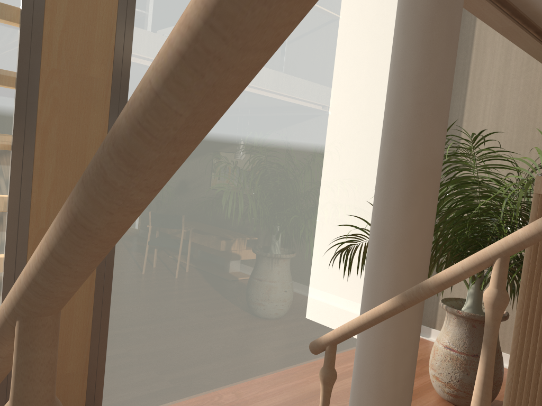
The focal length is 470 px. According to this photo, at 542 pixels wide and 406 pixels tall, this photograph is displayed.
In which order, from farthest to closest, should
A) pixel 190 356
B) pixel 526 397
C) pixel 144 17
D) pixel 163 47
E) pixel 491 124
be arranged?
pixel 491 124 > pixel 190 356 > pixel 144 17 > pixel 526 397 > pixel 163 47

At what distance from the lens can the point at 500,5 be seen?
2215mm

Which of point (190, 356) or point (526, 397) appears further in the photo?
point (190, 356)

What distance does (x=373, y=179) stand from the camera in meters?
4.31

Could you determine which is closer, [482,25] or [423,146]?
[423,146]

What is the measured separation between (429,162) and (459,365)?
2.43 meters

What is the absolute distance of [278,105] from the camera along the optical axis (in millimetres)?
3388

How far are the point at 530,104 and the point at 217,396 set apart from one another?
3.69m

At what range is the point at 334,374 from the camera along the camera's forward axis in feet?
4.32

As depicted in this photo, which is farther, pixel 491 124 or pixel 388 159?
pixel 491 124

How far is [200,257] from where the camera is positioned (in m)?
3.08

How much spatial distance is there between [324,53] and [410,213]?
2.51 metres

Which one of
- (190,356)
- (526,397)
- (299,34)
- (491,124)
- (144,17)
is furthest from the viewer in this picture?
(491,124)

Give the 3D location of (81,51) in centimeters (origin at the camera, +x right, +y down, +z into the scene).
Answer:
(-97, -78, 240)

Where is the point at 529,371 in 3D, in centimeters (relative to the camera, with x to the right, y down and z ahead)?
(71, 46, 129)

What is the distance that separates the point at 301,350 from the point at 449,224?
160 cm

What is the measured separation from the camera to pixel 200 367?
10.5 feet

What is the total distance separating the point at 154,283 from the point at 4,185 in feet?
3.36

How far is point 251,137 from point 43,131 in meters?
1.37

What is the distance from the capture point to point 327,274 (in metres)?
4.02

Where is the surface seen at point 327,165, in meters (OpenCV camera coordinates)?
(0.47, -0.31, 3.84)

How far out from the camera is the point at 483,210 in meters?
3.04

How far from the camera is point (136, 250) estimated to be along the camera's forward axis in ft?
9.06
